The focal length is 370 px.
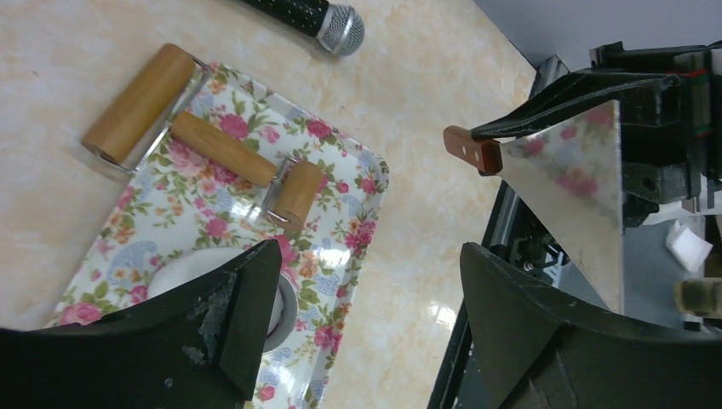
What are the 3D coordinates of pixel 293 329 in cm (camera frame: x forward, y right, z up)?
(33.6, -6.7, -11.4)

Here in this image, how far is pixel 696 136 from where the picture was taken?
171 mm

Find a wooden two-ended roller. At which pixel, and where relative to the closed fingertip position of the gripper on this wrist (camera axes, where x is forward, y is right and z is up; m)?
(226,147), offset (0.155, -0.117, 0.066)

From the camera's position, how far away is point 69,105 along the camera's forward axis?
0.281m

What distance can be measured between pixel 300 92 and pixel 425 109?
0.554 feet

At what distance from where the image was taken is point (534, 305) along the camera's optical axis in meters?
0.084

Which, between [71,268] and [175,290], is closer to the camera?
[175,290]

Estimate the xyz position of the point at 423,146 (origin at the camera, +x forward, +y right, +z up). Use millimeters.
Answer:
(461, 71, 72)

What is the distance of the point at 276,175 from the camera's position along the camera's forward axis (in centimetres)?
34.9

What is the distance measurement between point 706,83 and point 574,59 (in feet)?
1.885

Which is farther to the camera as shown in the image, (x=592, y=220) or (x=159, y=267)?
(x=159, y=267)

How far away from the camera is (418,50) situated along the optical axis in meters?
0.486

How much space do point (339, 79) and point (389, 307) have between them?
0.257 m

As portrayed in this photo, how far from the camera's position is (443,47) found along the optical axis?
51.3 centimetres

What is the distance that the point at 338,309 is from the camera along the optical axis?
35.6cm

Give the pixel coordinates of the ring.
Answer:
(288,314)

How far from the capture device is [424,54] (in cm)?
49.2

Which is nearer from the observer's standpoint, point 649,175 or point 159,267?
point 649,175

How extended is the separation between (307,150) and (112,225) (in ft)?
0.591
